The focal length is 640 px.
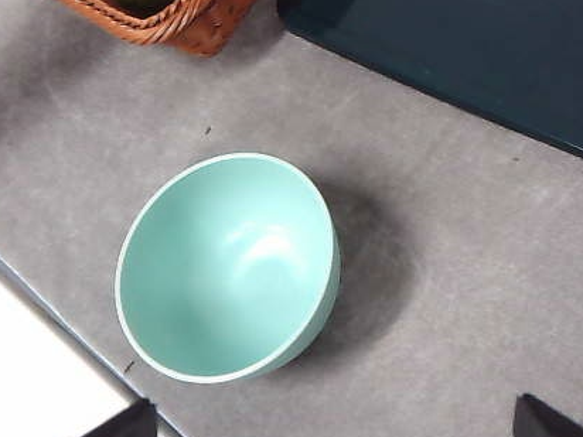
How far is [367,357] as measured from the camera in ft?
1.068

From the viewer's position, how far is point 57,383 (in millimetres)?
395

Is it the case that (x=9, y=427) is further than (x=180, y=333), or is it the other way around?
(x=9, y=427)

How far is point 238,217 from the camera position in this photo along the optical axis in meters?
0.369

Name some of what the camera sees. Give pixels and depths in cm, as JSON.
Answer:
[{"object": "grey worktop", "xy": [481, 335], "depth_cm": 30.6}, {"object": "pale green bowl", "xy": [231, 267], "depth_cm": 37.2}]

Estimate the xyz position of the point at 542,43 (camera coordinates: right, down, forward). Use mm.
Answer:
(138, -97, 352)

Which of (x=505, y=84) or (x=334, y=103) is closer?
(x=505, y=84)

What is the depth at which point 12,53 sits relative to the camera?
1.769 ft

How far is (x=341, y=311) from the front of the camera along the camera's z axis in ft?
1.122

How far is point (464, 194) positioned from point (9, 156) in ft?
1.113

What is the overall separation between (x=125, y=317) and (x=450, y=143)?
19.7cm

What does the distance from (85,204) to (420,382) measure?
26.1 centimetres

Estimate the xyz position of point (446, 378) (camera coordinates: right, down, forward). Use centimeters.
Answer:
(7.6, 7.9, 30.5)

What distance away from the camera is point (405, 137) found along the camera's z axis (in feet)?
1.207

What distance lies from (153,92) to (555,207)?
0.283 meters

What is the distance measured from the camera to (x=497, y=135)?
0.345 meters

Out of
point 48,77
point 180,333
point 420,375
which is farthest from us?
point 48,77

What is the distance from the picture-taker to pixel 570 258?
0.304 meters
